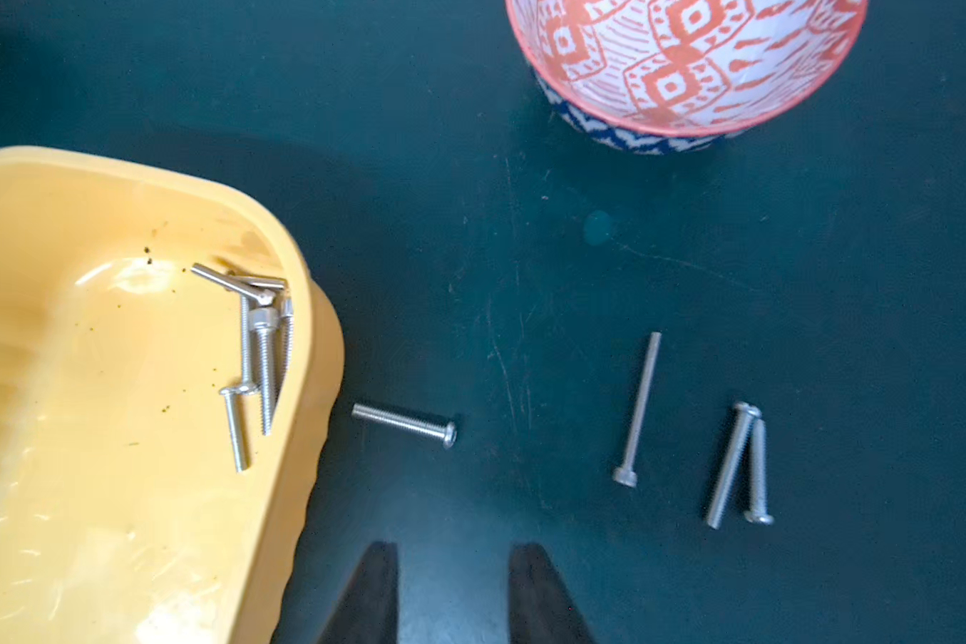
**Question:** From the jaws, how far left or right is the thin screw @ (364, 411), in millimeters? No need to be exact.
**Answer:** 32 mm to the left

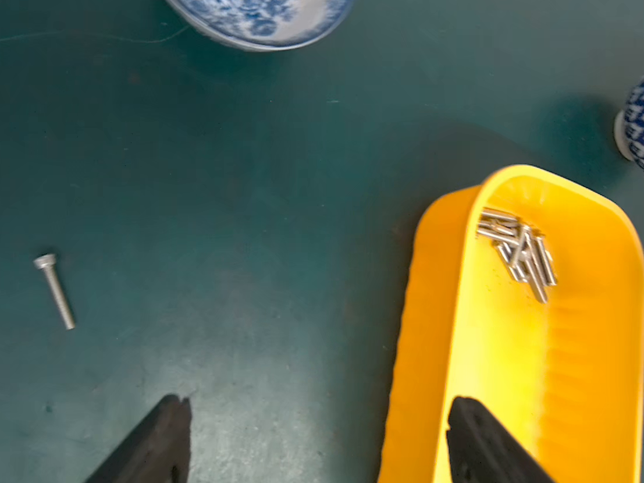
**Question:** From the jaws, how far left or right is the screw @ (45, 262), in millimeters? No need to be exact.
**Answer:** 129 mm to the left

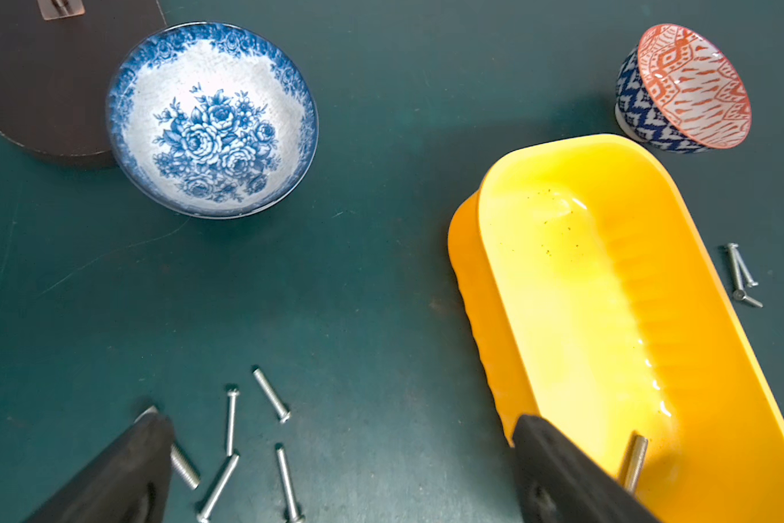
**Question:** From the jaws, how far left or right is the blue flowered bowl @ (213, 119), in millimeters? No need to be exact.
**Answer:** 89 mm to the left

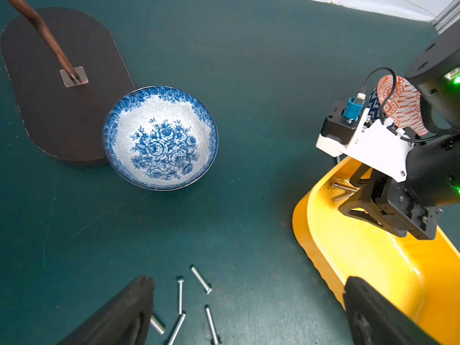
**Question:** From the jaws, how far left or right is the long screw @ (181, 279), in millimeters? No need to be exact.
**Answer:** 76 mm to the left

